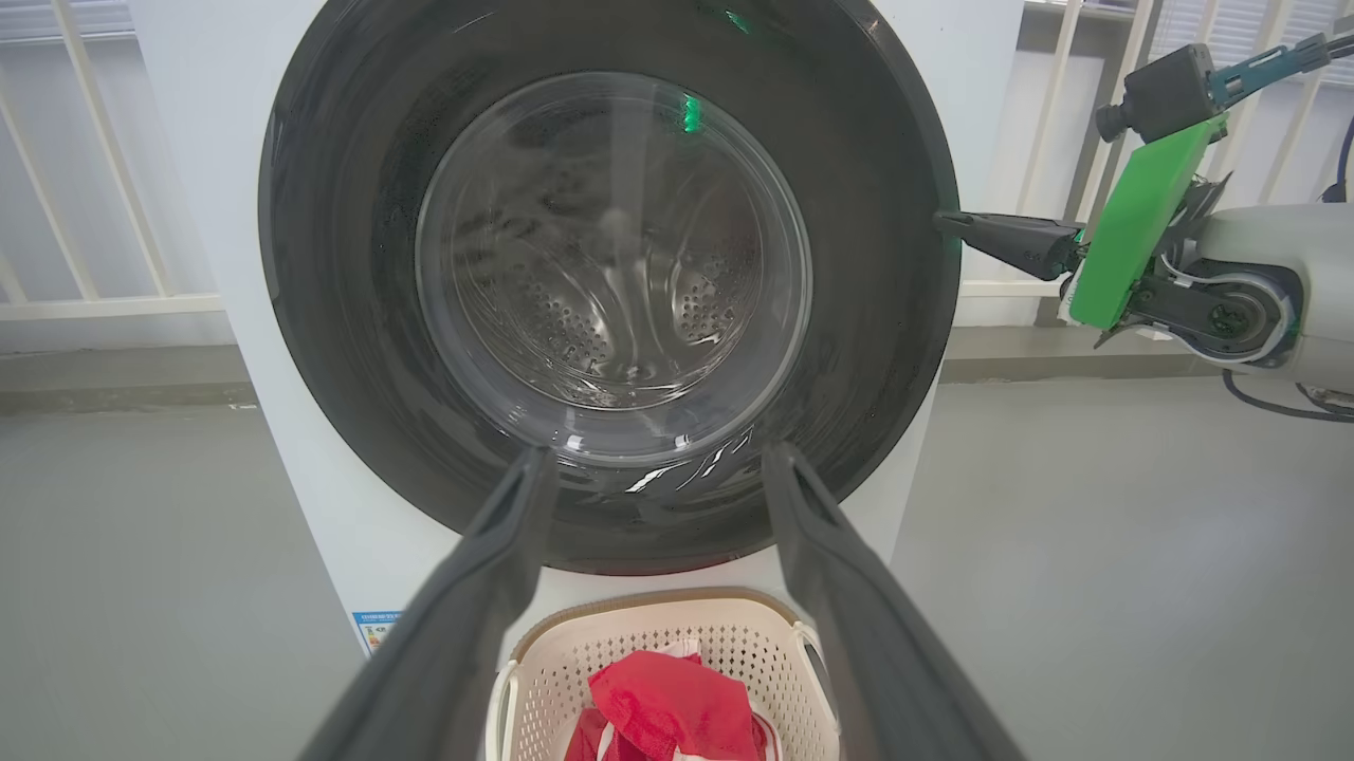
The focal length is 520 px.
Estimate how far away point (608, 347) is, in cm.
45.1
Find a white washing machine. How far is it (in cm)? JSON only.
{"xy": [585, 202], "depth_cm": 39.0}
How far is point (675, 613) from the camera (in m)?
0.527
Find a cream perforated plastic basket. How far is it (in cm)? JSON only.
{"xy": [758, 641], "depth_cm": 52.8}
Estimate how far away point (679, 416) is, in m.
0.459
